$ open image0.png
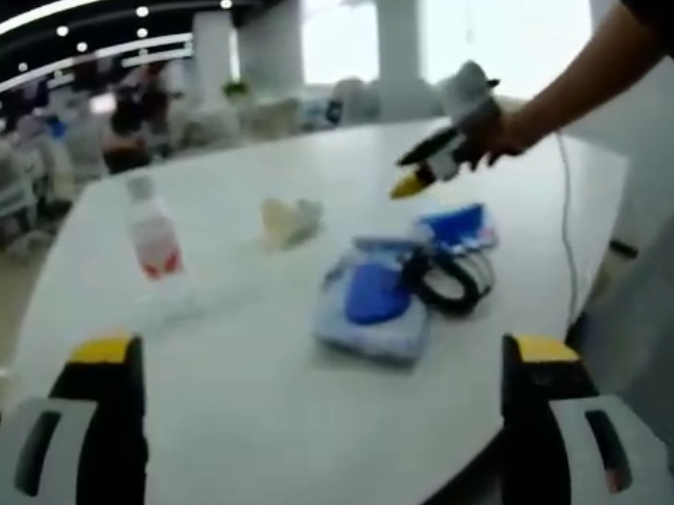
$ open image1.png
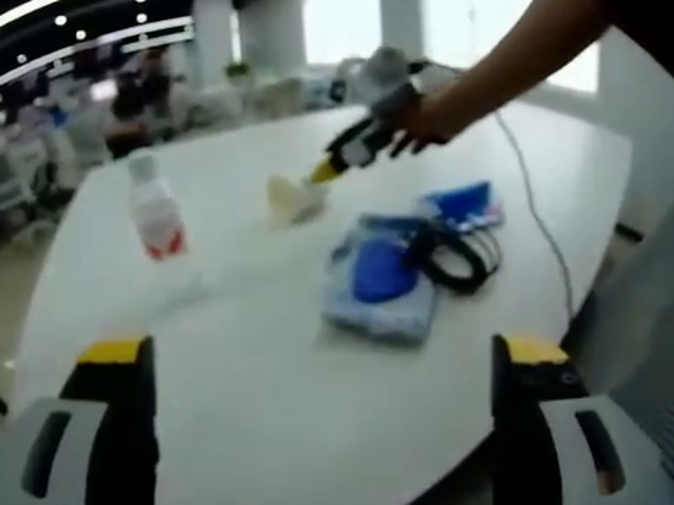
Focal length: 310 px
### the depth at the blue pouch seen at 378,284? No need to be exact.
Approximately 0.3 m.

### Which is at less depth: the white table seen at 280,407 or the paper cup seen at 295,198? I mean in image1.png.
The white table.

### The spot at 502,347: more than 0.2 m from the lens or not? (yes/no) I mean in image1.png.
No.

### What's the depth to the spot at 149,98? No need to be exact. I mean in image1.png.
Approximately 1.9 m.

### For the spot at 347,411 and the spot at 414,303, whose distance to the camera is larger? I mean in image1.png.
The spot at 414,303.

